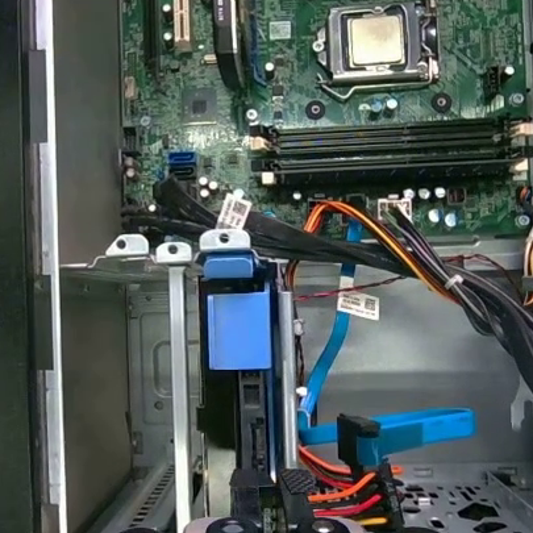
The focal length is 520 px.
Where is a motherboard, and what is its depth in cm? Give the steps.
Pixel: (367, 88)
Edges: (123, 102), (528, 102)
Apparent span = 528 - 123 = 405 px
Actual span ≈ 24.8 cm
Distance = focal length * actual span / apparent span = 520 * 24.8 / 405 = 31.8 cm
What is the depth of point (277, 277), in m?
0.192
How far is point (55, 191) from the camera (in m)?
0.178
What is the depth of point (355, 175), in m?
0.303
